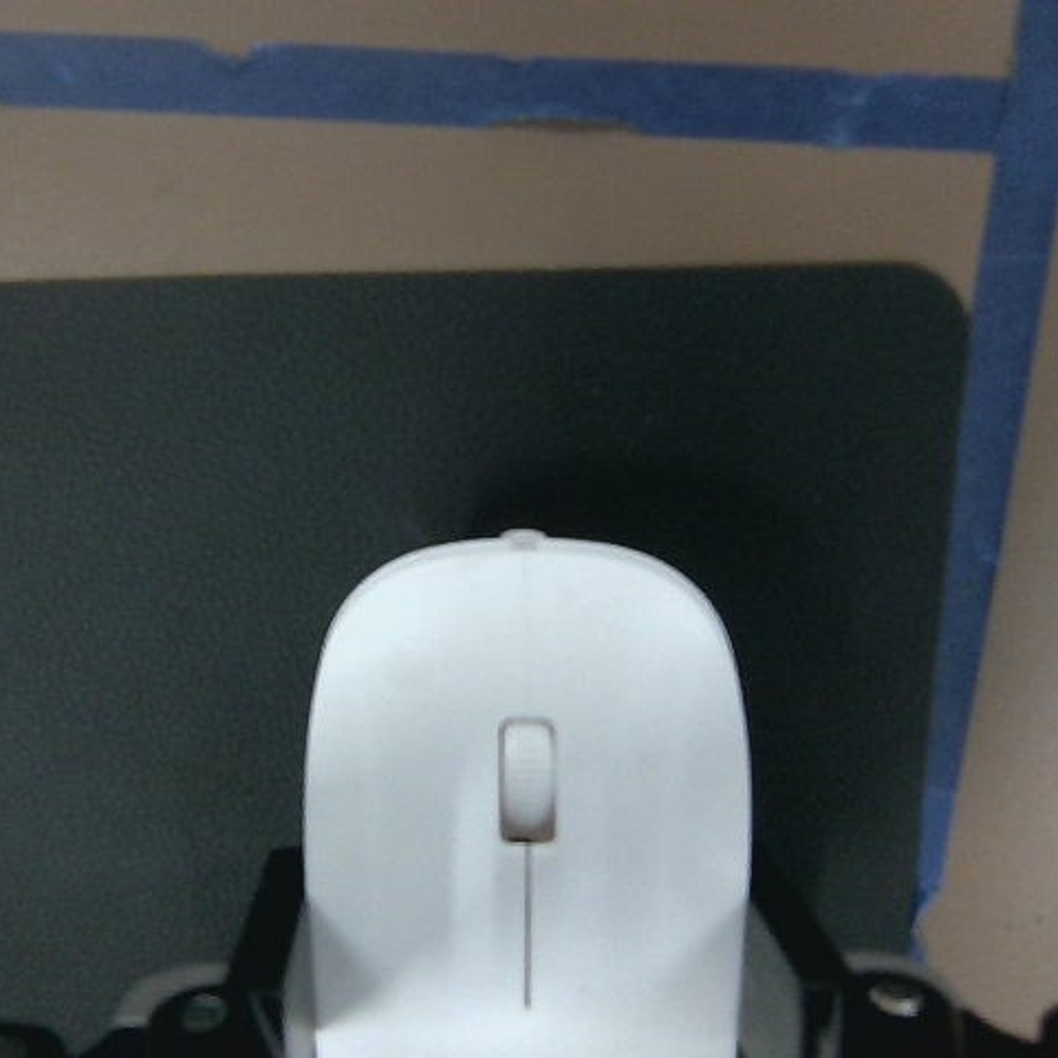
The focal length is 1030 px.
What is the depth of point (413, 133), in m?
0.146
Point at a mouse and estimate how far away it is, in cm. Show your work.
Position in the image: (530, 805)
Opposite edges: (305, 793), (748, 793)
Size in the image = 748 − 305 = 443 px
Real size ≈ 5.8 cm
Distance = focal length × real size ÷ size in the image = 1030 × 5.8 ÷ 443 = 13.5 cm
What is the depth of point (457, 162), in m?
0.146
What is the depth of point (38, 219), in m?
0.151
